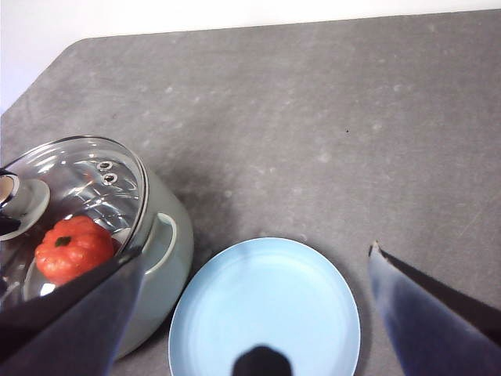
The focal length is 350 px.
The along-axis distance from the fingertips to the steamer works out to sixteen centimetres.
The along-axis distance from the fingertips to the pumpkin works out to twenty-one centimetres.
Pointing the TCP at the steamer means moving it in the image down.
